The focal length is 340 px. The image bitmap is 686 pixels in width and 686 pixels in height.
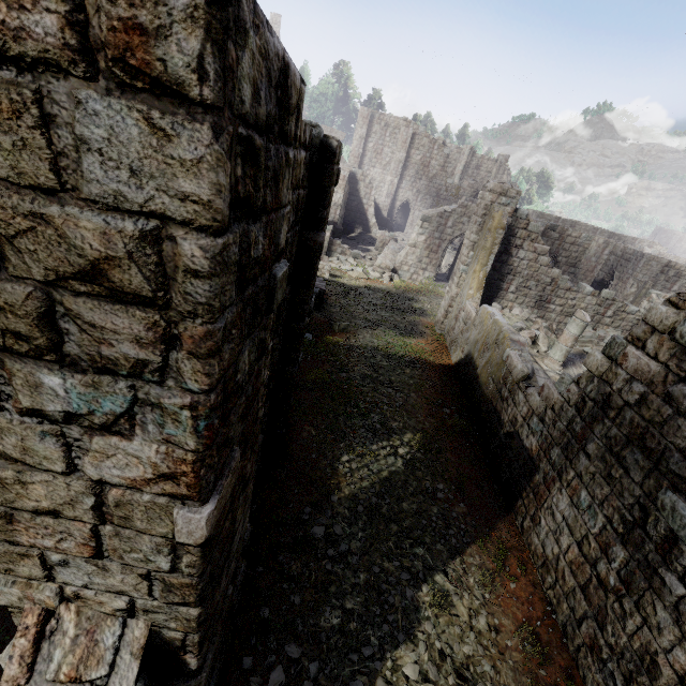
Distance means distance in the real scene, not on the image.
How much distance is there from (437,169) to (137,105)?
45.6 meters

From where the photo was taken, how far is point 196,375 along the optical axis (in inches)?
53.6

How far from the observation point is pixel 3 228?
114 cm

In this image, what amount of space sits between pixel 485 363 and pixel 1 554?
1173 centimetres

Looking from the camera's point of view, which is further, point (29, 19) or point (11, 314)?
point (11, 314)

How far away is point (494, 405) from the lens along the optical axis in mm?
10227

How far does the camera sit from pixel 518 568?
6824 millimetres

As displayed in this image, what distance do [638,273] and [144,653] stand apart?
105 ft

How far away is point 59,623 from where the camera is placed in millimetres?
2176

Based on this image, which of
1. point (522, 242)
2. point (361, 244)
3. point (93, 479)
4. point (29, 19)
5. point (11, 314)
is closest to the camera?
point (29, 19)

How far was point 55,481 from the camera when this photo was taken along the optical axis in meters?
1.69

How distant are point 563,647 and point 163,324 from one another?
8.12m

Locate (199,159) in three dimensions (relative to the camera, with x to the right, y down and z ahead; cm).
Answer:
(-42, -55, 102)

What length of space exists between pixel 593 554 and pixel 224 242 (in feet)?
24.7

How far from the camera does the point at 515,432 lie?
882 cm

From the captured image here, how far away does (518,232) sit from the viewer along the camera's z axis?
15.7 metres

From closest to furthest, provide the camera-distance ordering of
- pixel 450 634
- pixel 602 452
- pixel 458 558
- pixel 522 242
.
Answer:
pixel 450 634 → pixel 602 452 → pixel 458 558 → pixel 522 242

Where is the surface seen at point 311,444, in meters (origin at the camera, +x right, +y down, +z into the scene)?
(-0.80, 2.55, 8.65)

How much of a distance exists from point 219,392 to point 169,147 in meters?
0.95

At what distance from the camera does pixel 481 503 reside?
819 centimetres

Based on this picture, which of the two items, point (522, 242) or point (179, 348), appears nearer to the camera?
point (179, 348)

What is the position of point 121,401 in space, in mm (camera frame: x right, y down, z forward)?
(-931, 246, 1443)

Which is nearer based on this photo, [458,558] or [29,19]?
[29,19]
